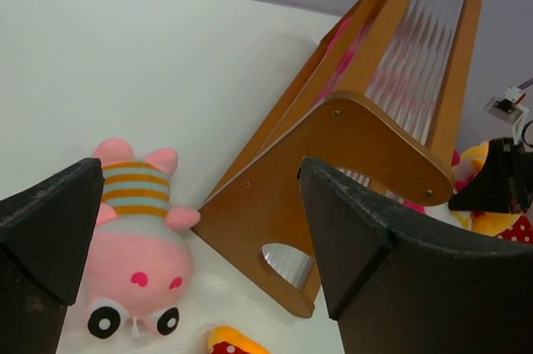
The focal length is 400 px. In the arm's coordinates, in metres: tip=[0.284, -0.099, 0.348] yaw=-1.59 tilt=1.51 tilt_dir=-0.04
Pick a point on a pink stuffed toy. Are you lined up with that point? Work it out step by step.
Pink stuffed toy: at (140, 262)
Going straight down, the gripper lands at: (87, 303)
Gap right in the picture ≈ 0.036 m
Gap up in the picture ≈ 0.031 m
Picture right, in the arm's axes = (cos(yaw), sin(yaw)) = (cos(-1.59), sin(-1.59)) = (-0.019, -1.000)
Picture up, in the arm's axes = (-sin(yaw), cos(yaw)) = (1.000, -0.019)
Move = gap right × picture right + gap up × picture up = 0.036 × (-0.019, -1.000) + 0.031 × (1.000, -0.019) = (0.030, -0.037) m
New position = tip + move = (0.284, -0.099) + (0.030, -0.037) = (0.314, -0.136) m
Length of the move = √(0.030² + (-0.037)²) = 0.048 m
Lined up (within 0.02 m)? 0.048 ≥ 0.02, so no
